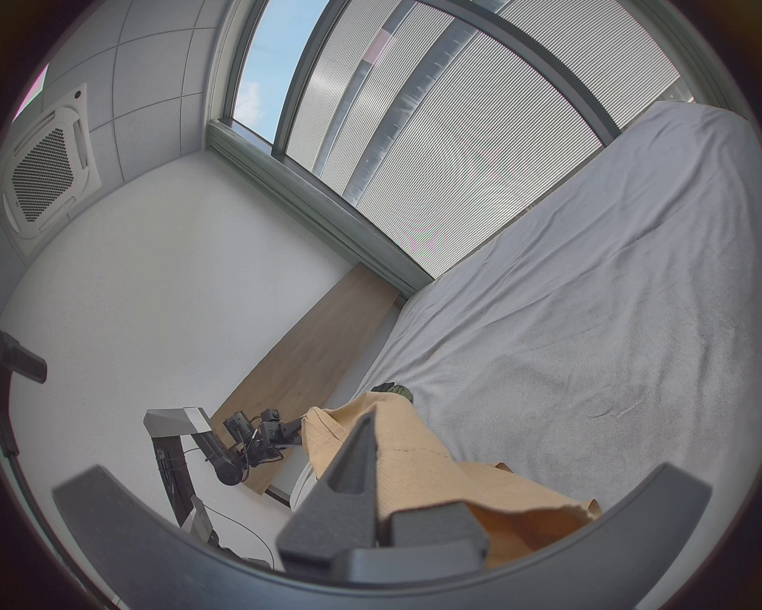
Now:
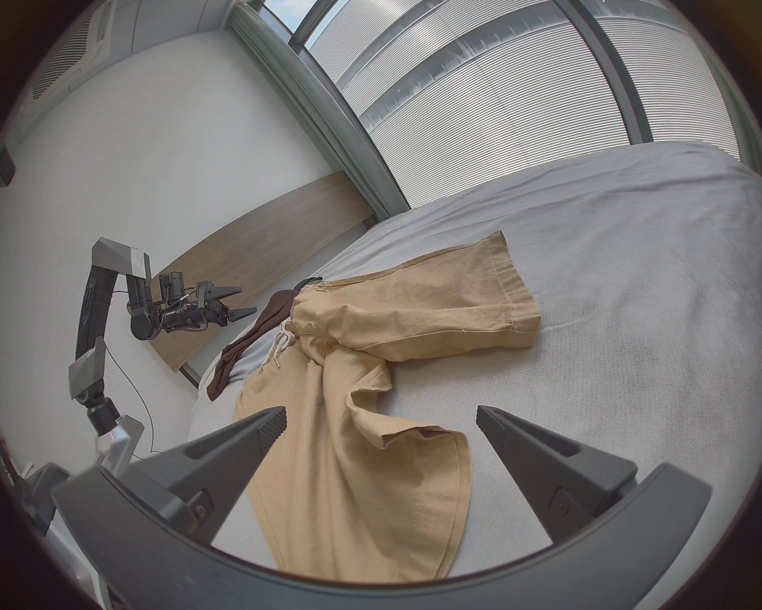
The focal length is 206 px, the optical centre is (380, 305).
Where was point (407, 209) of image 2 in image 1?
[430, 280]
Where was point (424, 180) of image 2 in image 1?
[436, 249]
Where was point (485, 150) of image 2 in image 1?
[482, 205]
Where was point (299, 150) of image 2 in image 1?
[315, 255]
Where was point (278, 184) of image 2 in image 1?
[308, 293]
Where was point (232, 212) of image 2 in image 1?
[275, 331]
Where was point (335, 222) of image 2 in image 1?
[370, 313]
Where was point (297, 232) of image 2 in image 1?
[341, 334]
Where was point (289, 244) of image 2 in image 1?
[337, 347]
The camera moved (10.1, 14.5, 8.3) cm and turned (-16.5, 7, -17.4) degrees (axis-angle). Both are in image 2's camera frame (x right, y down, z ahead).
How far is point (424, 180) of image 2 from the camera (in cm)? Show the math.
Match in image 1: (436, 249)
Lens distortion: too large to triangulate
Depth by eye ~ 114.1 cm
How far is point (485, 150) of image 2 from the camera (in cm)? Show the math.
Match in image 1: (482, 205)
Lens distortion: too large to triangulate
Depth by eye ~ 83.8 cm
